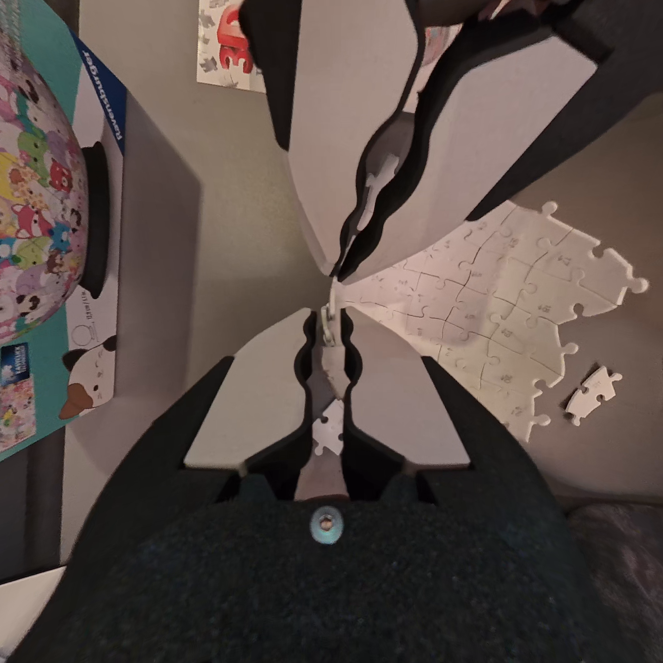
Depth check: is the spot at pixel x=330, y=236 in front of the printed leaflet seen at x=222, y=43 from the camera's point of view? (yes/no)
Answer:
Yes
Going by depth from the camera, is the spot at pixel x=617, y=111 the nearer one relative to the spot at pixel x=622, y=232? (yes/no)
Answer:
Yes
Which one's nearer, the spot at pixel x=188, y=362 or the spot at pixel x=424, y=152? Answer in a sentence.
Answer:
When the spot at pixel x=188, y=362 and the spot at pixel x=424, y=152 are compared by distance to the camera, the closer is the spot at pixel x=424, y=152.
